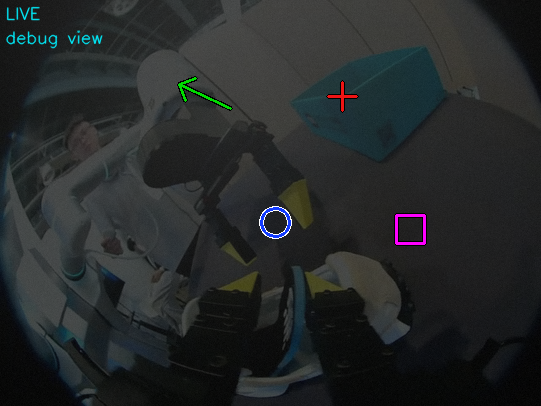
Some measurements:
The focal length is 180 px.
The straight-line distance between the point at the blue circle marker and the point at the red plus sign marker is 29.0 cm.
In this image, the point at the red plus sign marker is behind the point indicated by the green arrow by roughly 7.7 cm.
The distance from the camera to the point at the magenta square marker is 18.2 cm.
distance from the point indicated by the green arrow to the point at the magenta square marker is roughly 33.5 cm
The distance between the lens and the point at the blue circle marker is 39.8 cm.
